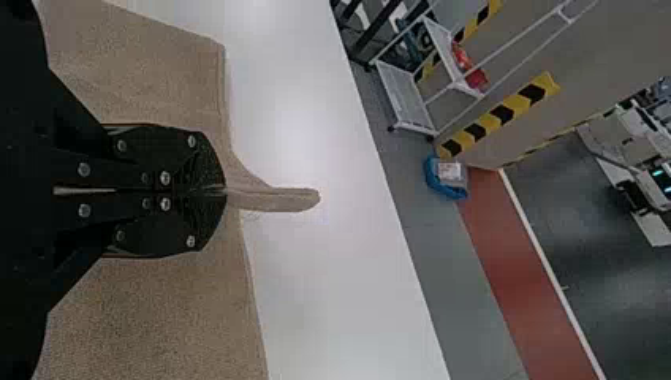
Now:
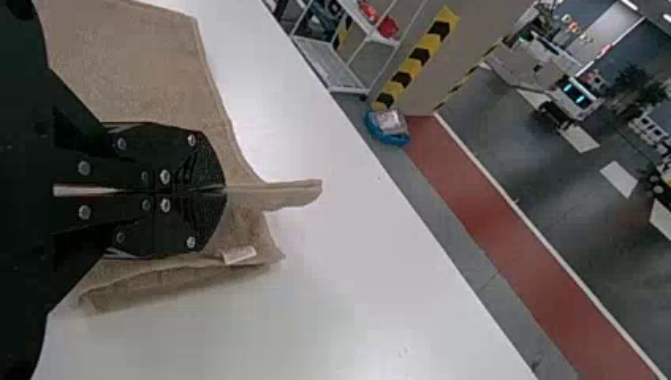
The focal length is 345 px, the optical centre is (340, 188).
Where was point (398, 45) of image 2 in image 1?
[481, 97]
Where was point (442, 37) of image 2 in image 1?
[532, 101]
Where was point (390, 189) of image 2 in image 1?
[430, 354]
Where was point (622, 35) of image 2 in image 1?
out of view
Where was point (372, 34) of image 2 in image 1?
[458, 82]
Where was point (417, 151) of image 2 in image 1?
[470, 208]
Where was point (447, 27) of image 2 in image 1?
[541, 93]
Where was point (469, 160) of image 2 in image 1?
[523, 229]
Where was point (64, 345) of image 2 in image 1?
out of view
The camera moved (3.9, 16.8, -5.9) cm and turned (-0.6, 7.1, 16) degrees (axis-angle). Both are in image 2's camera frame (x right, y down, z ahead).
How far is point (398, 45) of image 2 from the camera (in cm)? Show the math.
Match in image 1: (481, 97)
Lens distortion: small
Corrected for the turn = (481, 97) rotated by (0.6, -7.1, -16) degrees = (405, 68)
Shift in y = 68 - 45 = 23 px
Pixels from centre = 68 - 188 = -120 px
Depth = (focal length · move down - pixels from centre · move ahead) / shift = (345 · 16.8 - (-120) · (-5.9)) / 23 = (5796 - 708) / 23 = 5088 / 23 = 221.2 cm
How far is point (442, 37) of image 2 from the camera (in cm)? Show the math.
Match in image 1: (532, 101)
Lens distortion: small
Corrected for the turn = (532, 101) rotated by (0.6, -7.1, -16) degrees = (451, 61)
Shift in y = 61 - 37 = 24 px
Pixels from centre = 61 - 188 = -127 px
Depth = (focal length · move down - pixels from centre · move ahead) / shift = (345 · 16.8 - (-127) · (-5.9)) / 24 = (5796 - 749.3) / 24 = 5046.7 / 24 = 210.3 cm
